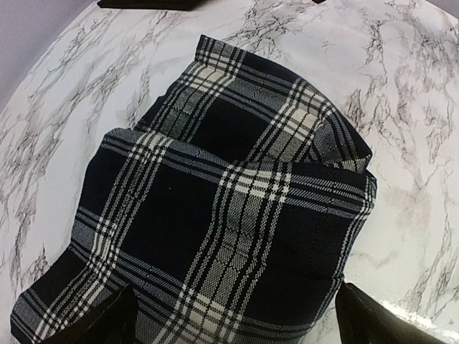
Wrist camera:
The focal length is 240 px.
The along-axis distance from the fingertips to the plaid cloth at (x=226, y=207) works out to 0.05 m.
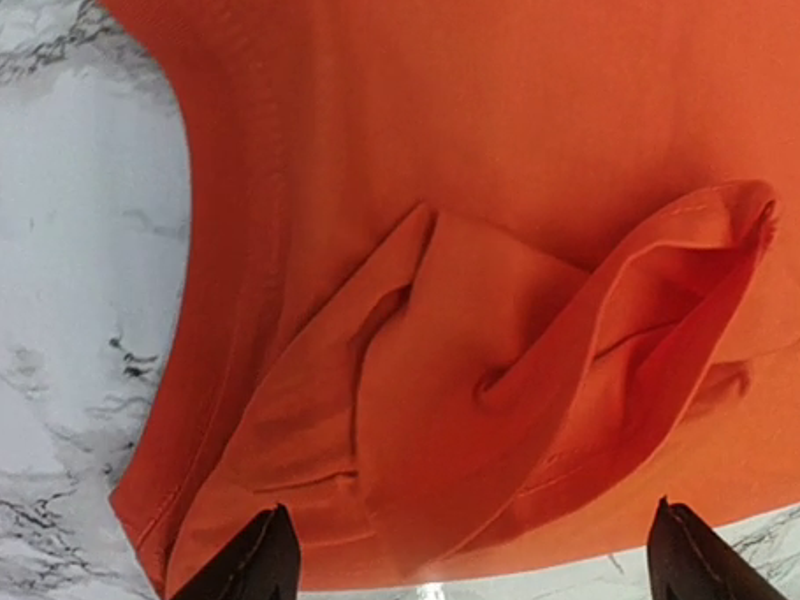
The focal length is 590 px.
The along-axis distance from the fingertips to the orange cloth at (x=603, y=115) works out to 0.10 m.
